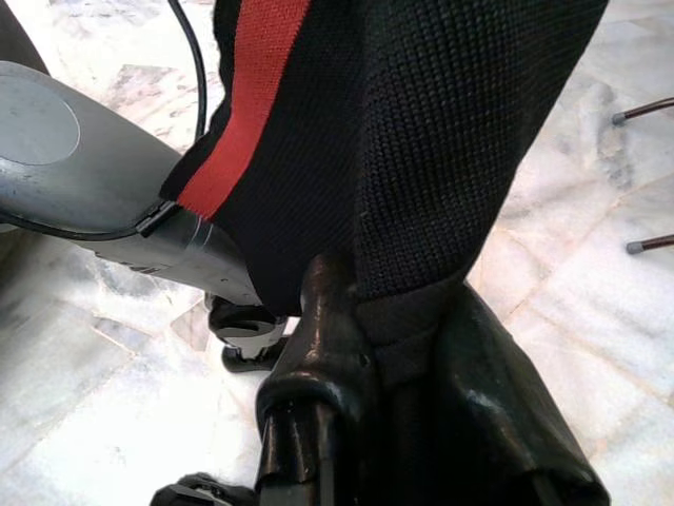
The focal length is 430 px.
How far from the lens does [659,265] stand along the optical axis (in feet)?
2.912

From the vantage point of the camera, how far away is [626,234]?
93.0 cm

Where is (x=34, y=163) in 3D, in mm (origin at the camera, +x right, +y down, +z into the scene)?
(-152, -43, 213)

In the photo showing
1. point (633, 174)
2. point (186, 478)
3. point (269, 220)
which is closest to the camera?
point (269, 220)

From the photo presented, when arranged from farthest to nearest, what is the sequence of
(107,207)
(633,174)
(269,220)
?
(633,174), (107,207), (269,220)

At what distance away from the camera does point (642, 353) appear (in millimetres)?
795

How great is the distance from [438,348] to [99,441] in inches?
34.00

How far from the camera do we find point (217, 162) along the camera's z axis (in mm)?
127

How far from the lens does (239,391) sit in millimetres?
770

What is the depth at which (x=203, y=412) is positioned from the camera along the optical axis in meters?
0.754

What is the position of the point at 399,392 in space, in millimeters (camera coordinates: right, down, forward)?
(10, 22, 65)

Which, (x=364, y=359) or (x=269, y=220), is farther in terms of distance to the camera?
(x=269, y=220)

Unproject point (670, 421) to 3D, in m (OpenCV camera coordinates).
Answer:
(0.577, 0.297, 0.732)

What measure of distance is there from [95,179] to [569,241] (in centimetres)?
94.8

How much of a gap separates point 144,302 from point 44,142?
717 mm

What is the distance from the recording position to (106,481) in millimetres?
708

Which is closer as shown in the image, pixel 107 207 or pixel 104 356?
pixel 107 207

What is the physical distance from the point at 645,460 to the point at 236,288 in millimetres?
754

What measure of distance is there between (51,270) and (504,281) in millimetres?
983

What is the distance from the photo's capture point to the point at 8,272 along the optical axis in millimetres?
934

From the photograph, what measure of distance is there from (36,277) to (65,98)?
0.877 metres

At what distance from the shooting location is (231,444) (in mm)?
725
